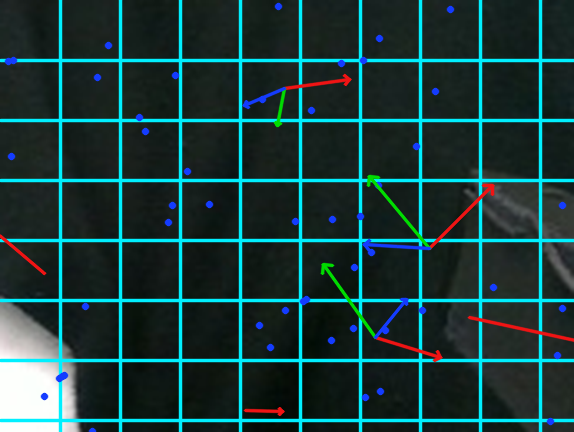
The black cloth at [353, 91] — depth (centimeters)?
17.2 cm.
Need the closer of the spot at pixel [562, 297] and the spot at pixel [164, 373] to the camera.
The spot at pixel [562, 297].
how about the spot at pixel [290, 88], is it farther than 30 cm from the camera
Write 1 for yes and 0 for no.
0
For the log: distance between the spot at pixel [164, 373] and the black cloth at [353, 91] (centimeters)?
8.0 cm.
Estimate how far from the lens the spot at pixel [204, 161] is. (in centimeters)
16.0 cm.
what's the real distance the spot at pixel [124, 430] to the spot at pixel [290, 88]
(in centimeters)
8.9 cm.
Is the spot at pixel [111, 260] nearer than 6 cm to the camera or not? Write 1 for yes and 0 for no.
0
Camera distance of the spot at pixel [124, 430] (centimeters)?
12.2 cm.
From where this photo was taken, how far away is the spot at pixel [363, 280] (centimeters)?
14.5 cm.
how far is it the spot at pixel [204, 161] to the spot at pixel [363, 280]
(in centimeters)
4.4 cm.
